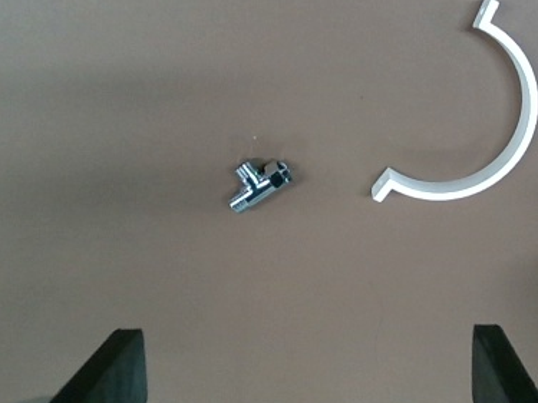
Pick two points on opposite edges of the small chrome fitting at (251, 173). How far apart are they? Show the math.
Actual span ≈ 3.6 cm
Endpoints: (244, 161), (265, 196)
Span in the image = √((265 − 244)² + (196 − 161)²) = 41 px
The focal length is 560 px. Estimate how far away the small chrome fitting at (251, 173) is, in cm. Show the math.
Distance = focal length × actual span ÷ span in the image = 560 × 3.6 ÷ 41 = 49.2 cm
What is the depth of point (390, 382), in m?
0.549
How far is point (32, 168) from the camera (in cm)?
49.6
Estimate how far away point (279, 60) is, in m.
0.473
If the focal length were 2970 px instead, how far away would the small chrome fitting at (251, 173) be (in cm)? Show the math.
Distance = focal length × actual span ÷ span in the image = 2970 × 3.6 ÷ 41 = 260.8 cm
